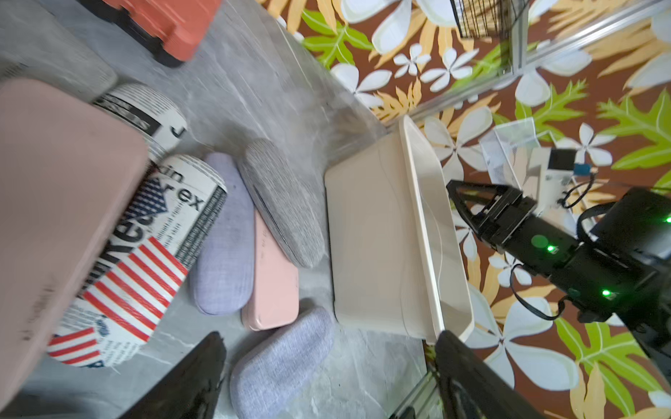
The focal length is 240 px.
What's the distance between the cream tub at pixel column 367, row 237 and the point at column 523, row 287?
50.0cm
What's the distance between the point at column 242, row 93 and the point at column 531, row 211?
41.0cm
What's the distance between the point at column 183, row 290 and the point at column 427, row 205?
45.5cm
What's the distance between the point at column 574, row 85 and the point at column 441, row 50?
33.8cm
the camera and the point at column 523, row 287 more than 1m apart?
no
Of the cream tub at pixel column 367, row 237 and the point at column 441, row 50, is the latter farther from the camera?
yes
